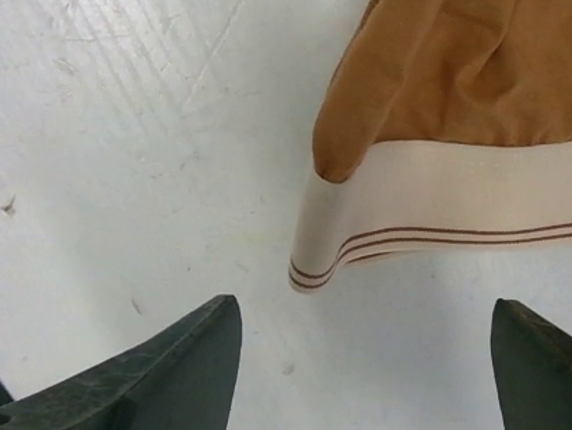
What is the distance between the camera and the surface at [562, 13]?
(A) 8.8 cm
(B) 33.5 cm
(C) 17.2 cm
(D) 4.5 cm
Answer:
C
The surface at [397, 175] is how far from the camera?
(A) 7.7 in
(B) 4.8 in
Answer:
A
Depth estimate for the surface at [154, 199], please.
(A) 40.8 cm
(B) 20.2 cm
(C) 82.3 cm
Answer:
B
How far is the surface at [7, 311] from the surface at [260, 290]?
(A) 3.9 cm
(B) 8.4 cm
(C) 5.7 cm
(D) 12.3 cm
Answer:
B
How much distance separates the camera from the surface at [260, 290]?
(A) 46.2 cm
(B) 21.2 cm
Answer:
B
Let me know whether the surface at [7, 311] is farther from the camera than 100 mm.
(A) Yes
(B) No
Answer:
A
